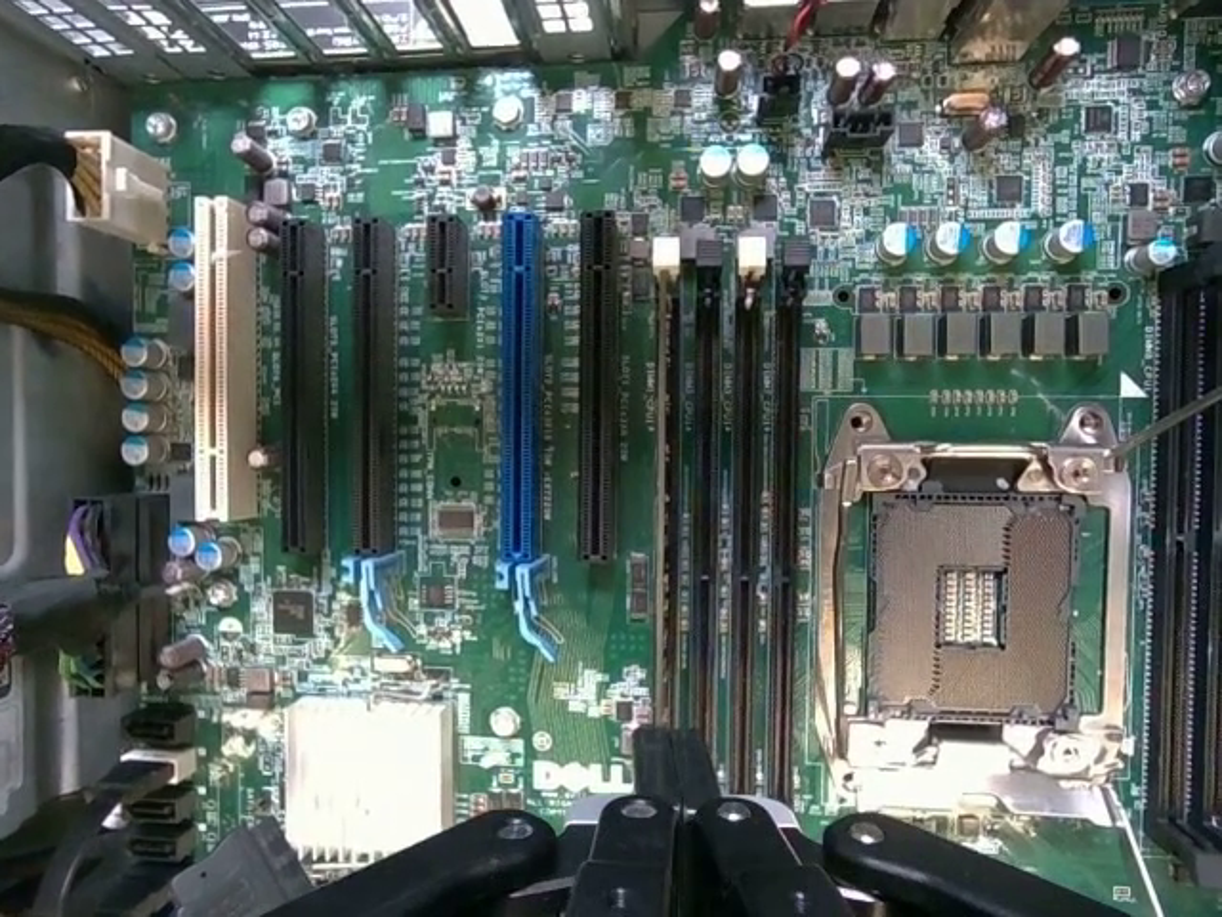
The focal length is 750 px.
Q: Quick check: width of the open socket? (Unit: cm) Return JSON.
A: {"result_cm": 7.7}
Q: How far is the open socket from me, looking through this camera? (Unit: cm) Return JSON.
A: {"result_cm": 19.2}
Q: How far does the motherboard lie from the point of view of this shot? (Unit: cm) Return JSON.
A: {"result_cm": 20.6}
